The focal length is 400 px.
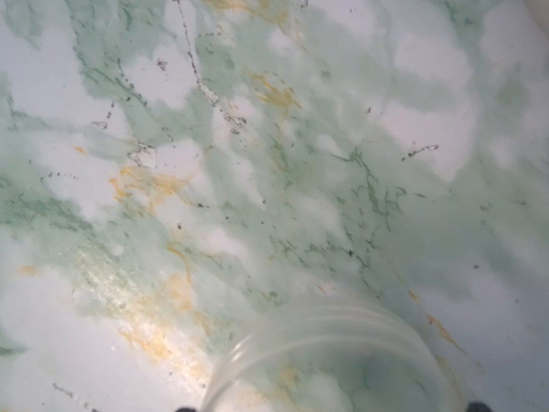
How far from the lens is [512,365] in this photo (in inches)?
5.57

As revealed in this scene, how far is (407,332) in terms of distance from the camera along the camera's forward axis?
148mm

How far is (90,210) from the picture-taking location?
0.173m

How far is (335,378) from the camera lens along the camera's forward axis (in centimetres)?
15.2

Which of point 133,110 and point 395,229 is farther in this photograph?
point 133,110

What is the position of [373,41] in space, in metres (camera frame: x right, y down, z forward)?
(0.042, -0.063, 0.159)

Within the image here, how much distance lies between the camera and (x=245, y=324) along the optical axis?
15.9 centimetres

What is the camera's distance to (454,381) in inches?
5.68

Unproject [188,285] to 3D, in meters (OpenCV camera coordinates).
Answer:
(-0.033, 0.030, 0.164)

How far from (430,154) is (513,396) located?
91 mm

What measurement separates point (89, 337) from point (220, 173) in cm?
8.1

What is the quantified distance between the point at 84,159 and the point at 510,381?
0.617 feet

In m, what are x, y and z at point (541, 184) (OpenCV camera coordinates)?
(0.104, -0.008, 0.145)

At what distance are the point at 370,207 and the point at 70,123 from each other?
13.0 cm

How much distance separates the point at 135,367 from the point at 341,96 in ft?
0.429

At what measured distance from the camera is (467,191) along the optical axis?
0.488ft

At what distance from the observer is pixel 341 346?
152mm

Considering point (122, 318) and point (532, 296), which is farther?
point (122, 318)

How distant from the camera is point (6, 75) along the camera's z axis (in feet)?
0.603

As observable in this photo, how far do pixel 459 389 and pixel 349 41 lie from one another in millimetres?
134

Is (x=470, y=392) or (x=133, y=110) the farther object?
(x=133, y=110)
